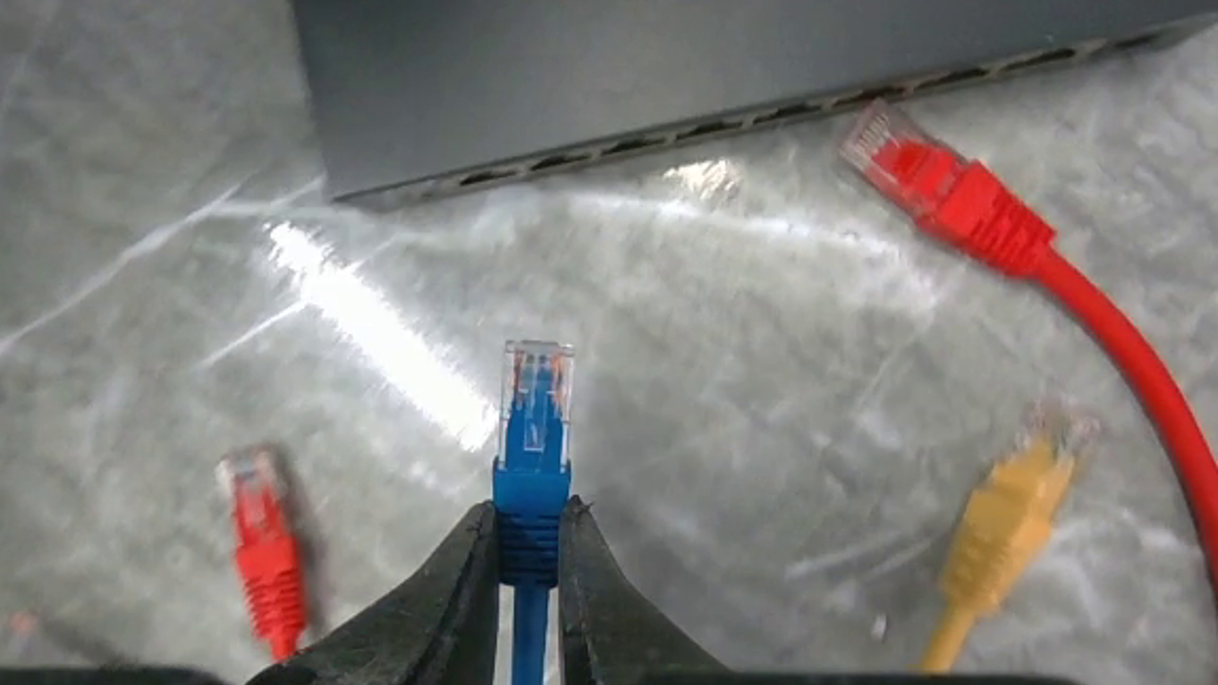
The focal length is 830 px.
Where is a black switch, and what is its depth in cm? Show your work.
Position in the image: (711, 15)
Opposite edges: (303, 63), (1071, 63)
Size in pixels = 1071 - 303 = 768 px
Actual size ≈ 14.1 cm
Depth = focal length · actual size / size in pixels = 830 · 14.1 / 768 = 15.2 cm
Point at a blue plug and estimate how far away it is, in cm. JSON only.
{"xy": [536, 430], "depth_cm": 13.8}
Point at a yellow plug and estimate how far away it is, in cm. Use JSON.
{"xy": [1007, 523], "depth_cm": 15.9}
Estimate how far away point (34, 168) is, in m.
0.193
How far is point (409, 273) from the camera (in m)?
0.183
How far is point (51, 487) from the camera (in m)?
0.206
